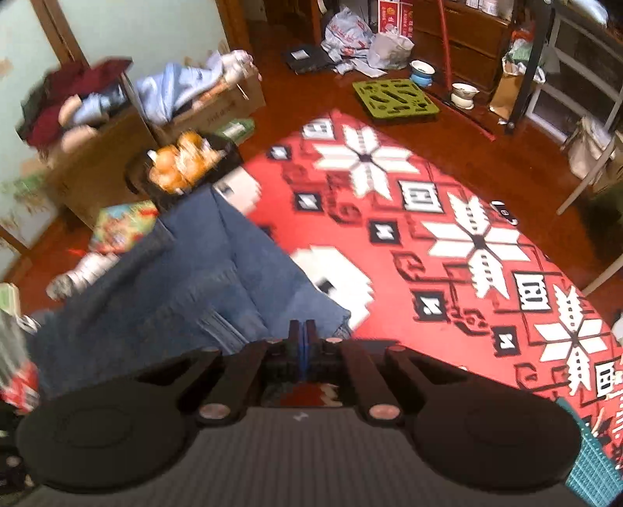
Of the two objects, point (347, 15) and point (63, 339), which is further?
point (347, 15)

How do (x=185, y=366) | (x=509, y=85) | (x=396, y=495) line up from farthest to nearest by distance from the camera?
1. (x=509, y=85)
2. (x=185, y=366)
3. (x=396, y=495)

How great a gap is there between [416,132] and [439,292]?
3.349ft

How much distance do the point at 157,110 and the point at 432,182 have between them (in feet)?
3.29

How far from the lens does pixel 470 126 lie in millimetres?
1008

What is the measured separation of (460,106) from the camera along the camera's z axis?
105.9 centimetres

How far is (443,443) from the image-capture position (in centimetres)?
4.2

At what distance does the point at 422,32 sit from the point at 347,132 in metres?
1.35

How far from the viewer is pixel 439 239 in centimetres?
21.2

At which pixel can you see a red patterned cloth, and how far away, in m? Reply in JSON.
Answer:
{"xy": [448, 242], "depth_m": 0.209}

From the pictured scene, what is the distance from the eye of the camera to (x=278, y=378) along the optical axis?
0.295 ft

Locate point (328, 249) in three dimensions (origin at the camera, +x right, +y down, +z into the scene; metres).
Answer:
(0.021, -0.005, 0.217)

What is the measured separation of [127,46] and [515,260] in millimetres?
1411

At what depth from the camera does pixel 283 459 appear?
0.04m

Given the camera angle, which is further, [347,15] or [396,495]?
[347,15]

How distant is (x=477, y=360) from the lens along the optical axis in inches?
6.45

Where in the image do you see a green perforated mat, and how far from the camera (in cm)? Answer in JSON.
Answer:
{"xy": [395, 98], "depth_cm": 104.0}

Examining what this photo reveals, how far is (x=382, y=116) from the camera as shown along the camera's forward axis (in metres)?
0.99

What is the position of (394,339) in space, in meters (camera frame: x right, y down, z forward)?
(0.063, 0.055, 0.180)
